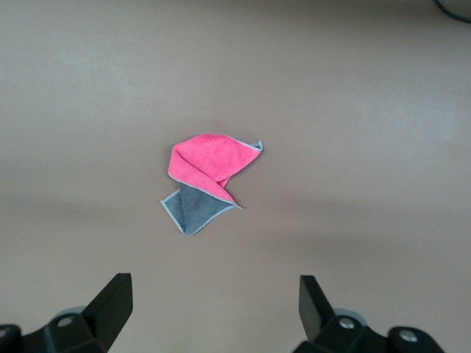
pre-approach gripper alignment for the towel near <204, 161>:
5 centimetres to the left; 5 centimetres up
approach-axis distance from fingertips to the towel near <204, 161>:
40 centimetres
